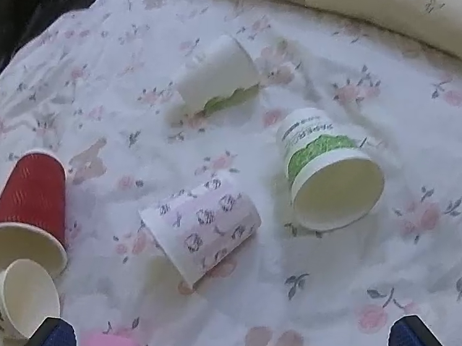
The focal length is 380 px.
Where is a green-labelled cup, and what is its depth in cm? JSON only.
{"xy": [326, 178], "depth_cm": 25.2}
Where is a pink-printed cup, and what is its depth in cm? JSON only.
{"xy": [202, 228], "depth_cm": 25.4}
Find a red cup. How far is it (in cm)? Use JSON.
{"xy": [26, 212], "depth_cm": 30.0}
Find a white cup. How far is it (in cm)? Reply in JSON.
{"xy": [218, 76], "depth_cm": 37.0}
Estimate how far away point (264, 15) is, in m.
0.47
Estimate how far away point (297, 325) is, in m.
0.25
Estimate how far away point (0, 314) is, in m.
0.25
